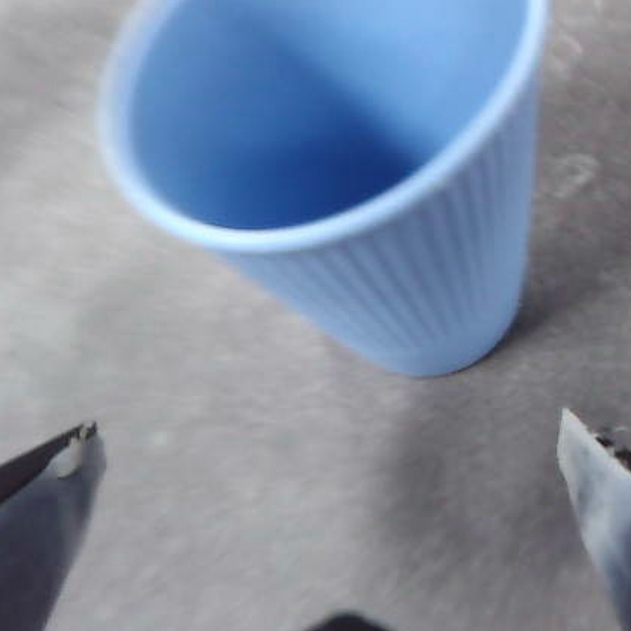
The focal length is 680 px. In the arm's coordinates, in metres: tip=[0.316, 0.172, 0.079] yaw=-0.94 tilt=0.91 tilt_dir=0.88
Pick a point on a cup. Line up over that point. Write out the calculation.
Cup: at (319, 109)
Where the gripper would land: (404, 513)
Error right in the picture: about -0.007 m
Error up in the picture: about 0.093 m
Picture right, in the arm's axes = (cos(yaw), sin(yaw)) = (cos(-0.94), sin(-0.94)) = (0.590, -0.808)
Picture up, in the arm's axes = (-sin(yaw), cos(yaw)) = (0.808, 0.590)
Move = error right * picture right + error up * picture up = -0.007 * (0.590, -0.808) + 0.093 * (0.808, 0.590) = (0.071, 0.061) m
Target = tip + move = (0.316, 0.172) + (0.071, 0.061) = (0.387, 0.233) m
Distance to move = sqrt(0.071^2 + 0.061^2) = 0.094 m
Lined up before moving (within 0.02 m)? 0.094 >= 0.02, so no
